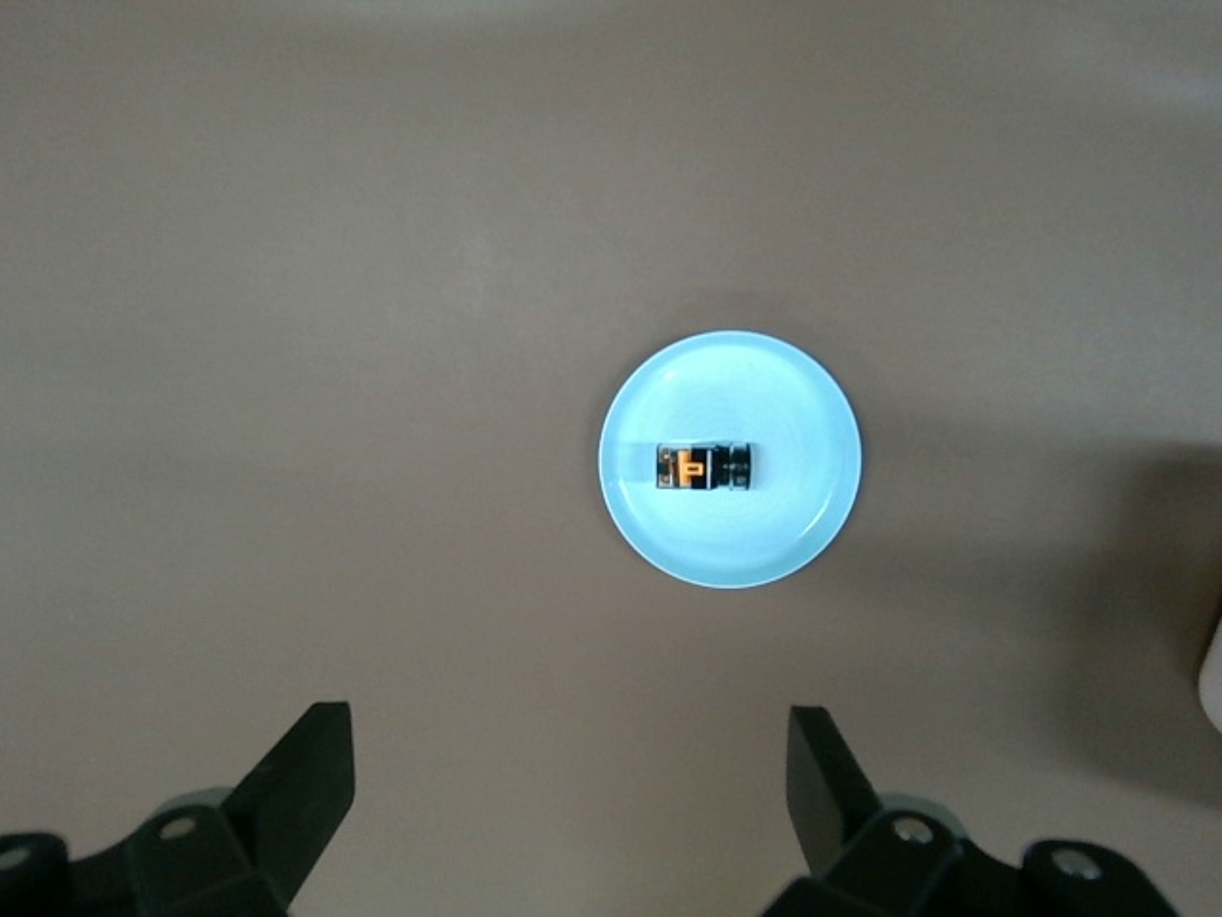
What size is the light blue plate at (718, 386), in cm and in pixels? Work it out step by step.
Real span: about 18.4 cm
Edges: (600, 459), (860, 459)
Apparent span = 860 - 600 = 260 px
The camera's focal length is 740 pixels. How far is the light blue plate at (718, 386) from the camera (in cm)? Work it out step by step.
Distance from the camera = focal length * real span / apparent span = 740 * 18.4 / 260 = 52.4 cm
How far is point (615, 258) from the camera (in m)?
0.533
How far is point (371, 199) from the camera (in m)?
0.547
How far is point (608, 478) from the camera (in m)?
0.544
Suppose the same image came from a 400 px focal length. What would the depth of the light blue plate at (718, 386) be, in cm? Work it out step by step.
Distance from the camera = focal length * real span / apparent span = 400 * 18.4 / 260 = 28.3 cm
